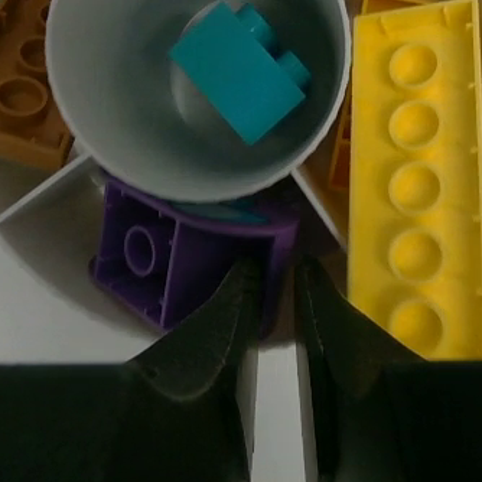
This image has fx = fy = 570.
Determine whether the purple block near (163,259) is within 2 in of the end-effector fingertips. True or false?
true
